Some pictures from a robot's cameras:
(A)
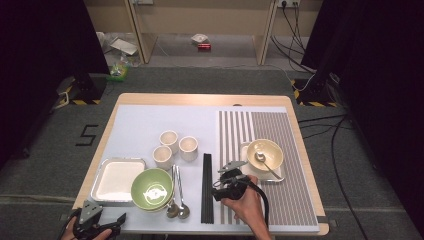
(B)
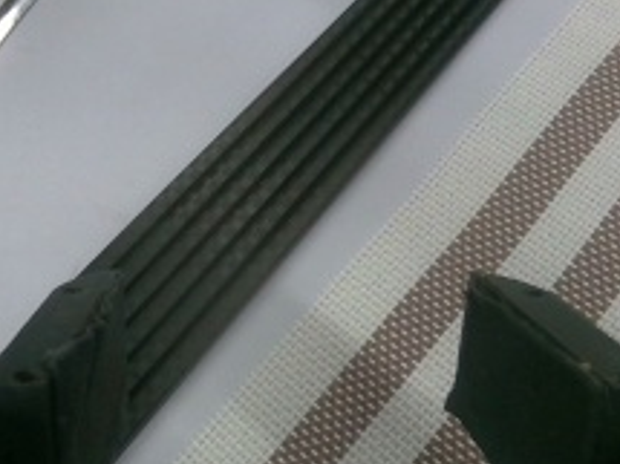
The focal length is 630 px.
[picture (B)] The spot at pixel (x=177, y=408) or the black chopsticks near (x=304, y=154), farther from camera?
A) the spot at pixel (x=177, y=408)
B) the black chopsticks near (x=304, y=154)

B)

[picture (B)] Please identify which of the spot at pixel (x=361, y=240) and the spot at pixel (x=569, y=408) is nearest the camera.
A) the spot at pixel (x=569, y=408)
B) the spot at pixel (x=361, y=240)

A)

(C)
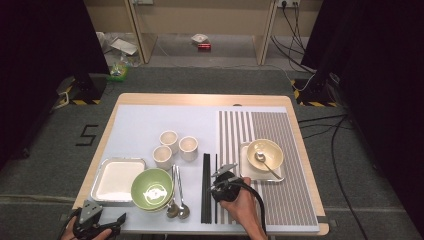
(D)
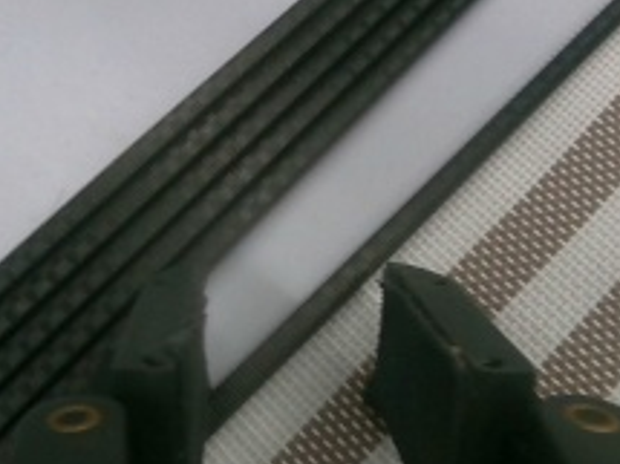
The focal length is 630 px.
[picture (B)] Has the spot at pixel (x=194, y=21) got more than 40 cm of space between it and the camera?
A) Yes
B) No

B)

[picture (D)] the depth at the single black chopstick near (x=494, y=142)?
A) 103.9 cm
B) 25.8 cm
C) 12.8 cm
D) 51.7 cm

C)

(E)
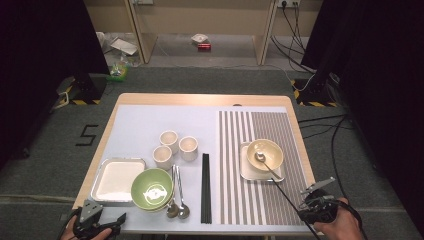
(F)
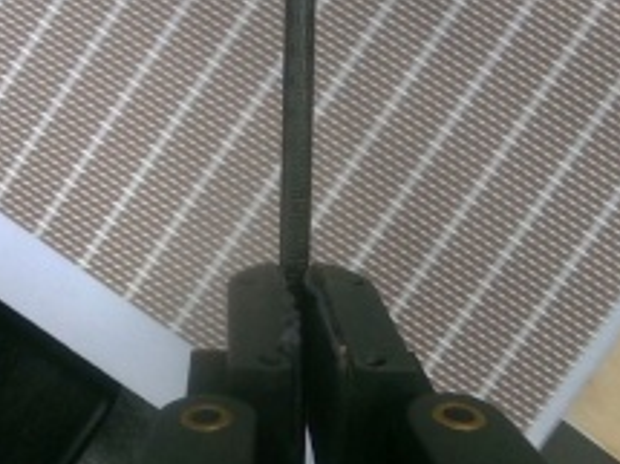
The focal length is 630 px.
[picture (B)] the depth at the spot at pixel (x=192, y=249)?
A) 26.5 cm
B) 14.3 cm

B)

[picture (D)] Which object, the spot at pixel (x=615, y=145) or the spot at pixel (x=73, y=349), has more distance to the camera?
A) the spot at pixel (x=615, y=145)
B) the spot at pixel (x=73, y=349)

A)

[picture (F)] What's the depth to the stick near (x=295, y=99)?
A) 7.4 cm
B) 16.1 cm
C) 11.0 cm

C)

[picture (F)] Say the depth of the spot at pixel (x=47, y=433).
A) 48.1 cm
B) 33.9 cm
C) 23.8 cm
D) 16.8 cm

B)

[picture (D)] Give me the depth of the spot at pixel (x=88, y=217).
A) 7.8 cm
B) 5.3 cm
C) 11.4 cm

C)

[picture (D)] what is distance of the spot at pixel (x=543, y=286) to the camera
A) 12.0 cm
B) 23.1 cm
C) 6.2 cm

A)

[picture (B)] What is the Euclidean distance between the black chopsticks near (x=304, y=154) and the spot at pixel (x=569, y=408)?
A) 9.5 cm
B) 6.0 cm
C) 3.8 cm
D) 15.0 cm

A)

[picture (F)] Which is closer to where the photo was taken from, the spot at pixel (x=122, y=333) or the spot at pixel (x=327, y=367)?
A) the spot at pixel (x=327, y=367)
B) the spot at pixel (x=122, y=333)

A)

